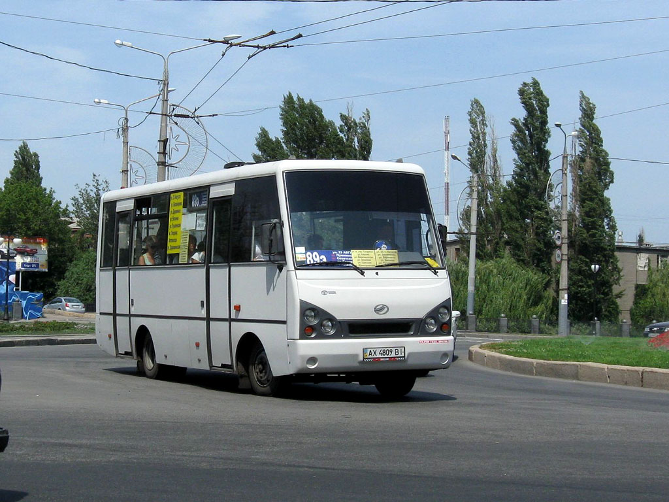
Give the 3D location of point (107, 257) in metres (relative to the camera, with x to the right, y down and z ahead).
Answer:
(-3.73, 0.11, 15.79)

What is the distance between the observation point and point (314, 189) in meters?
11.3

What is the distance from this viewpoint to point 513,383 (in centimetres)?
1490

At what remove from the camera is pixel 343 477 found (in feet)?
20.4

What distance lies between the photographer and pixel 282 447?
741cm

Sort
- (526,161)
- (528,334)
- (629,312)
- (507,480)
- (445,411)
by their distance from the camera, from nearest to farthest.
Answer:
(507,480)
(445,411)
(528,334)
(526,161)
(629,312)

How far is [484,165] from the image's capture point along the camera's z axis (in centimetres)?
6347

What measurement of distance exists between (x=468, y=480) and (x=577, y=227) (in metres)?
53.1

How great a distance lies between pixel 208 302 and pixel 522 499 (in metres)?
7.55

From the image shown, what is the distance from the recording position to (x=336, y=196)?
445 inches

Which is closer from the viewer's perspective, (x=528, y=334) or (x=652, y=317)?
(x=528, y=334)

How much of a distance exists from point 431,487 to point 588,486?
101 centimetres

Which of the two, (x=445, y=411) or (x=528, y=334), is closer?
(x=445, y=411)

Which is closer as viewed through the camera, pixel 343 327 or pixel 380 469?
pixel 380 469

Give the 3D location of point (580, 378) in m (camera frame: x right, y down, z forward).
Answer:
(4.01, 2.07, 15.67)

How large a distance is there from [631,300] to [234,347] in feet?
225

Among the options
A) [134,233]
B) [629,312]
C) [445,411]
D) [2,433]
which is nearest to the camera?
[2,433]

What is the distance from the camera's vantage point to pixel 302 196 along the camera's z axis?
11.2 metres

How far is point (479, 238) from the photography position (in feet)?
197

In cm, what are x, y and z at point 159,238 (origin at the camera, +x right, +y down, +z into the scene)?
(-256, -18, 1407)

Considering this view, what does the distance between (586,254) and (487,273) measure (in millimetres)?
9458

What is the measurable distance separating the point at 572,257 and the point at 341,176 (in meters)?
48.5

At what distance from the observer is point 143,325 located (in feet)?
47.8
